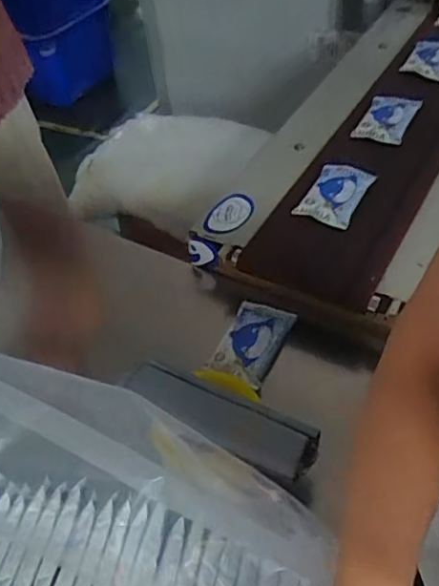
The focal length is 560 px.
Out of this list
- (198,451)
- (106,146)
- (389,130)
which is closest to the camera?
(198,451)

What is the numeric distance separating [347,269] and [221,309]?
0.927 feet

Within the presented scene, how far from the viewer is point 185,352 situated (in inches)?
50.48

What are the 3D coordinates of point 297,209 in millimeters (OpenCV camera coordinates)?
(121, -130, 866)

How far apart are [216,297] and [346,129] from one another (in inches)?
15.52

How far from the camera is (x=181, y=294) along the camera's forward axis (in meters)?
1.046

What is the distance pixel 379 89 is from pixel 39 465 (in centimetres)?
93.0

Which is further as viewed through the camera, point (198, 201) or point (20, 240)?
point (198, 201)

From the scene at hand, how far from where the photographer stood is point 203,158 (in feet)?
4.745

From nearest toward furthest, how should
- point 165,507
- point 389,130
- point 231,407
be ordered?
point 165,507, point 231,407, point 389,130

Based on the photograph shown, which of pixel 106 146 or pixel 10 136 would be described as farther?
pixel 106 146

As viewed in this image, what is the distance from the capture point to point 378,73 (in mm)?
1197

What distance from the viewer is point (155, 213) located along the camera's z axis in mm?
1349

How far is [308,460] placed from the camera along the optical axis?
612 mm

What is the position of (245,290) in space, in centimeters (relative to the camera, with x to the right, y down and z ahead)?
(4.1, -0.4, 87.1)

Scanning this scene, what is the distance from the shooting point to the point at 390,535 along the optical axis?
0.358 m

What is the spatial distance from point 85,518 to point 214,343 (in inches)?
24.15

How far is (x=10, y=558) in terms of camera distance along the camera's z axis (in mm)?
562

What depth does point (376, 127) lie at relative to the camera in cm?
100.7

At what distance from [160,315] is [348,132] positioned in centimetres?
52.1

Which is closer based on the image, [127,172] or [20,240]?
[20,240]

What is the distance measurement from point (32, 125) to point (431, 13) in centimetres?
97.6

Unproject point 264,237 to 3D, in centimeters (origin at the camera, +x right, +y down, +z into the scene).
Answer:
(6.8, -8.4, 84.1)
